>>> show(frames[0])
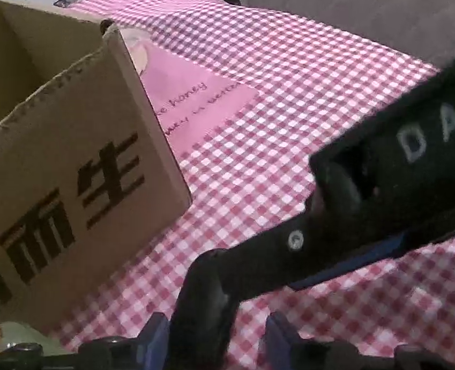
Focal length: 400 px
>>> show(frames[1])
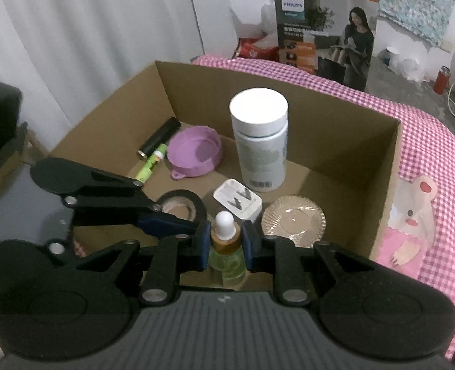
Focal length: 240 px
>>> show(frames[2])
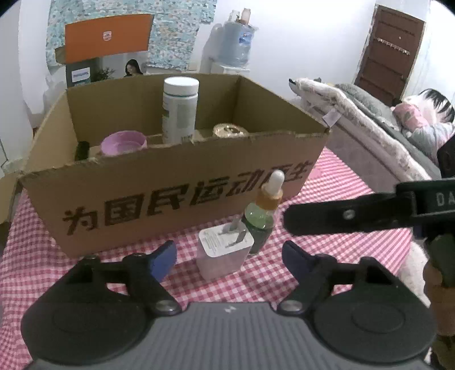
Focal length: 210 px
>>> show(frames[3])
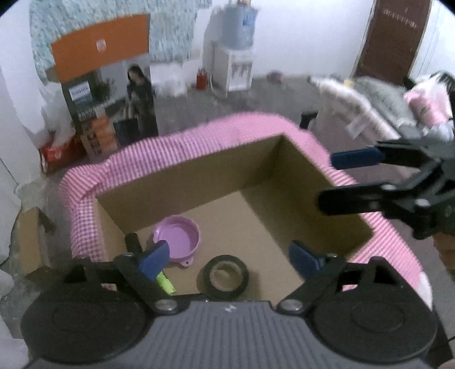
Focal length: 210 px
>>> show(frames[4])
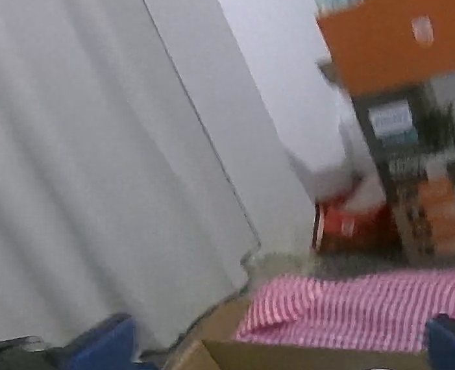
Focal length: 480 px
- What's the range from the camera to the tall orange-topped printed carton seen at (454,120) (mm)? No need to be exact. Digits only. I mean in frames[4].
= 1098
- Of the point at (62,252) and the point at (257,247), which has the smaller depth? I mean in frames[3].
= point at (257,247)
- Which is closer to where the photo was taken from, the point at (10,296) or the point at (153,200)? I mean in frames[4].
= point at (10,296)
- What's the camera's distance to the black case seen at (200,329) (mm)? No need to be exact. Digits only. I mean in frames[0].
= 139
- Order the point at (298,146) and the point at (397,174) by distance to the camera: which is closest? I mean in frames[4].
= point at (397,174)
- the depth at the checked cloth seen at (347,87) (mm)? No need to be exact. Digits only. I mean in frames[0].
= 253
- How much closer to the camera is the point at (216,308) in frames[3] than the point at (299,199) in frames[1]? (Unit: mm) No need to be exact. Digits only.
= 160
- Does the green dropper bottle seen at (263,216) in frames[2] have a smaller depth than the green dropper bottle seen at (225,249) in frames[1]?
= No
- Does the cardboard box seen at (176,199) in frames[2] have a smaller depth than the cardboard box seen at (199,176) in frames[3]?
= Yes
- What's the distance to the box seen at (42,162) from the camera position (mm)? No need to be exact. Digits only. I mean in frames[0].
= 139
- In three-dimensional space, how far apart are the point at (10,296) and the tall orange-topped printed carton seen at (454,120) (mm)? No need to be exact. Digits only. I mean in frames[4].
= 1201
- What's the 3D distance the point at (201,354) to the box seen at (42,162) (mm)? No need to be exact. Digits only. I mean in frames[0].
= 93
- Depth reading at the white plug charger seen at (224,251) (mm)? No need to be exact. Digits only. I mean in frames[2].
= 163
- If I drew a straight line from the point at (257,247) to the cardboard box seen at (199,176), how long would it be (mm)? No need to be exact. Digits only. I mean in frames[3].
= 140
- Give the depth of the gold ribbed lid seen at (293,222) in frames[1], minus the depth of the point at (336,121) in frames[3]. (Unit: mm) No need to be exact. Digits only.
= -467
